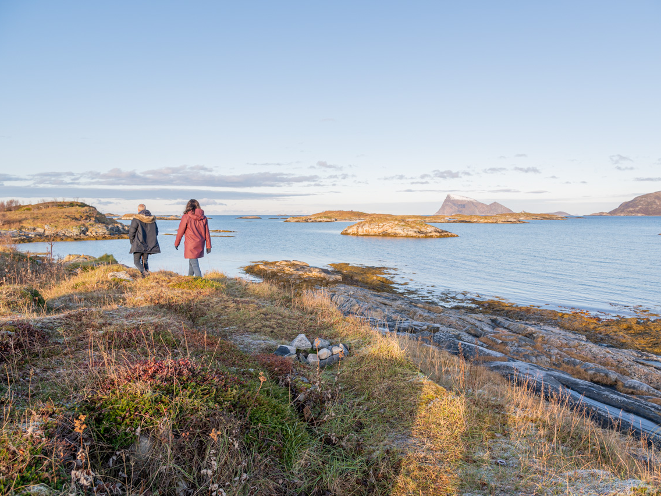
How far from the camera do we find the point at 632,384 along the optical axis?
913 centimetres

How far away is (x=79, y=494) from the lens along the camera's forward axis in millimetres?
2806

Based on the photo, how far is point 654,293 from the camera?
21094 millimetres

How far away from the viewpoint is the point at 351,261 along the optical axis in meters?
34.7

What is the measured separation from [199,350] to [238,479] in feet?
8.79

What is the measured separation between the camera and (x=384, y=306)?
16.6 meters

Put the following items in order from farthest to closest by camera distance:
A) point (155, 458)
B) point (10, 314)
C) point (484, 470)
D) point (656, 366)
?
1. point (656, 366)
2. point (10, 314)
3. point (484, 470)
4. point (155, 458)

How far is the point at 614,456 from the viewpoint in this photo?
442 centimetres

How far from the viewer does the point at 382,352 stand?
7.17 meters

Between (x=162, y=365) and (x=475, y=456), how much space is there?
379cm

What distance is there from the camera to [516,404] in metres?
5.71

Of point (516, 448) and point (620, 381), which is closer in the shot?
point (516, 448)

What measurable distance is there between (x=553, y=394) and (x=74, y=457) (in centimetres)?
812

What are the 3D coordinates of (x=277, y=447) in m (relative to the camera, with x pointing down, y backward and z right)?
(2.18, -3.94, -0.57)

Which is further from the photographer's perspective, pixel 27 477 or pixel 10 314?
pixel 10 314

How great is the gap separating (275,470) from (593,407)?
7.06m

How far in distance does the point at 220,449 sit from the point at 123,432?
0.91 m

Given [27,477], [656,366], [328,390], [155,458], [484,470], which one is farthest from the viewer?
[656,366]

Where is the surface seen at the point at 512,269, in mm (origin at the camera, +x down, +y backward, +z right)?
(1865, -30327, 15764)

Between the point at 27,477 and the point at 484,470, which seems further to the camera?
the point at 484,470

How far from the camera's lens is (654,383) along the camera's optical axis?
947 cm

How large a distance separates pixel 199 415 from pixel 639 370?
12350 millimetres

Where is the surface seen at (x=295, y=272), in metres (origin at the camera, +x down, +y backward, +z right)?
(1.77, -25.48, -2.40)
